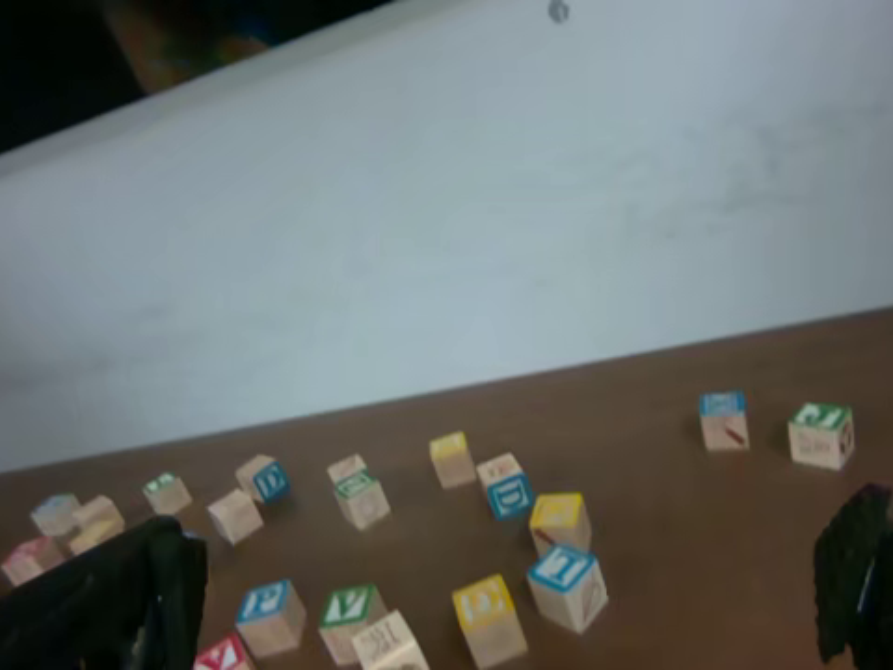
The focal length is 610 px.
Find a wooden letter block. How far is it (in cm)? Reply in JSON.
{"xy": [484, 607], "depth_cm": 33.6}
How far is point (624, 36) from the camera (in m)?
0.535
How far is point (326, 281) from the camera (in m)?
0.679
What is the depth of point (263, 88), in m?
0.607
